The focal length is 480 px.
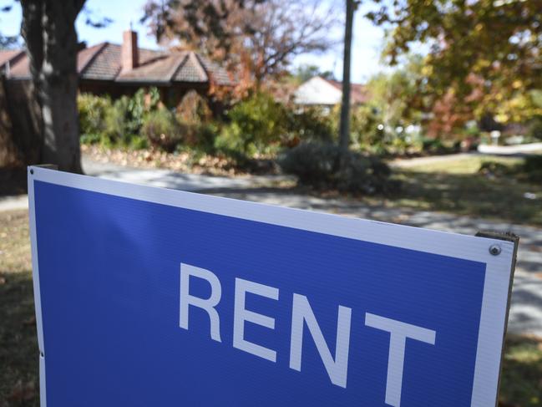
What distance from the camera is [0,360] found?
3.31m

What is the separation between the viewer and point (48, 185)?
5.41 ft

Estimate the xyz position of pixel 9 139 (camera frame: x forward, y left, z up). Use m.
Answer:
(10.36, 5.60, 1.38)

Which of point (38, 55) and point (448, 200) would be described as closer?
point (38, 55)

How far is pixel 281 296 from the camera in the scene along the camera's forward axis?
115 cm

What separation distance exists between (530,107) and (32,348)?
771 inches

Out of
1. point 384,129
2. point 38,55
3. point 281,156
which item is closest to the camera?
point 38,55

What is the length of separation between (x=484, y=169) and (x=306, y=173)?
9.96 m

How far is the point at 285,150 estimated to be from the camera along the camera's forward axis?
39.7 feet

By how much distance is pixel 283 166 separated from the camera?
38.9 feet

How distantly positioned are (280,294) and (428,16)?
31.9ft

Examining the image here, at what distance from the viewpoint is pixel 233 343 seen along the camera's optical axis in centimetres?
123

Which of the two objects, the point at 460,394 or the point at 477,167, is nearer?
the point at 460,394

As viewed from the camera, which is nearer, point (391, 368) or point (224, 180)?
point (391, 368)

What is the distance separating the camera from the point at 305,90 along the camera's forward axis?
60.4 metres

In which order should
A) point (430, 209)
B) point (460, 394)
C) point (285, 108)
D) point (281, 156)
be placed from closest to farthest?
point (460, 394) < point (430, 209) < point (281, 156) < point (285, 108)

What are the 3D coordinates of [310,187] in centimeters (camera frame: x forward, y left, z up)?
(1167, -95, 38)

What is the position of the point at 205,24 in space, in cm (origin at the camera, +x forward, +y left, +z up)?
(1141, 154, 422)

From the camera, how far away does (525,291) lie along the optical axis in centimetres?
504

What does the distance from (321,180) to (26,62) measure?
31474 mm

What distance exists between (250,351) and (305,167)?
1042 cm

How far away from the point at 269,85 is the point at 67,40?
63.7 ft

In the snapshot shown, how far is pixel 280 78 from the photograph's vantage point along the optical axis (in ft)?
94.6
